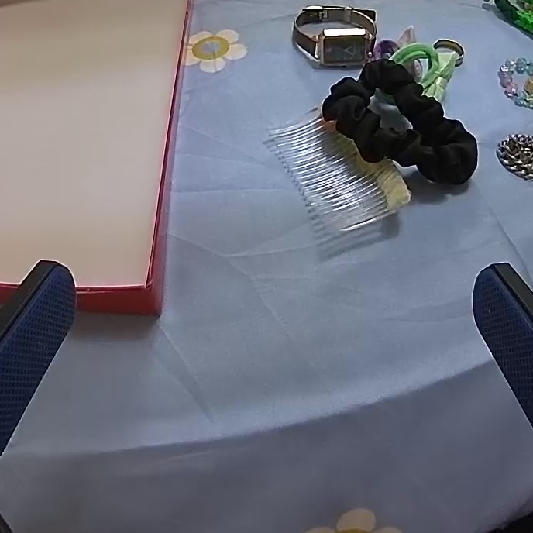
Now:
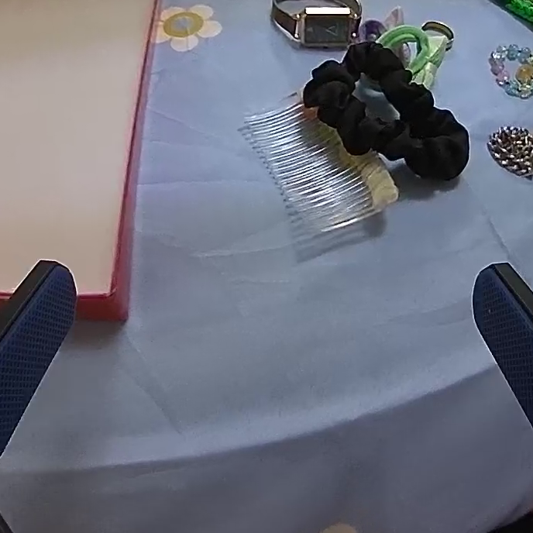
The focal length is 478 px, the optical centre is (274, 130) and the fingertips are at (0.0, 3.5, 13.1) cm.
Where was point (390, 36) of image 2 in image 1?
[403, 54]
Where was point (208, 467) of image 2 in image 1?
[235, 449]
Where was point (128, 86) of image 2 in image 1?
[161, 104]
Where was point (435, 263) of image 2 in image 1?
[445, 262]
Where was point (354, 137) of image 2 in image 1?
[369, 146]
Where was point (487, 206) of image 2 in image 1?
[495, 208]
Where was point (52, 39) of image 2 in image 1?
[88, 62]
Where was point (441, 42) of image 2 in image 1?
[451, 58]
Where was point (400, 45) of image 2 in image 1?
[412, 61]
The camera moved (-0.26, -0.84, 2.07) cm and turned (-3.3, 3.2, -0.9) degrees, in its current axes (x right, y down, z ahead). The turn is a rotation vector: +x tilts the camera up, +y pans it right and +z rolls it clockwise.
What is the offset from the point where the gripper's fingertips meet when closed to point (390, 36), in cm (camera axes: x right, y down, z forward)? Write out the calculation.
Same point in image 1: (403, 54)
Lens distortion: small
Corrected for the turn = (403, 54) rotated by (3.3, -3.2, 0.9) degrees = (377, 29)
Disparity in x = 377 - 390 = -13 px
Pixels from centre = 377 - 274 = 103 px
Depth = (focal length * move right - pixels from centre * move ahead) / disparity = (478 * (-0.26) - 103 * 2.07) / (-13) = (-124.28 - 213.21) / (-13) = -337.49 / (-13) = 26.0 cm
Right of the camera ≈ 6.5 cm
Down from the camera ≈ -5.2 cm
From the fingertips = (right, down, depth) - fingertips = (6.5, -5.2, 26.0) - (0.0, 3.5, 13.1) = (6.5, -8.7, 12.9) cm
If I closed now, would that point be between the fingertips? no
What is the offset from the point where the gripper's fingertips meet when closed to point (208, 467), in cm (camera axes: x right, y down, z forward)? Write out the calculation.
Same point in image 1: (235, 449)
Lens distortion: too large to triangulate
Estimated depth ≈ 14.6 cm
Right of the camera ≈ -2.5 cm
Down from the camera ≈ 12.7 cm
From the fingertips = (right, down, depth) - fingertips = (-2.5, 12.7, 14.6) - (0.0, 3.5, 13.1) = (-2.5, 9.2, 1.5) cm
If I closed now, would that point be between the fingertips? no
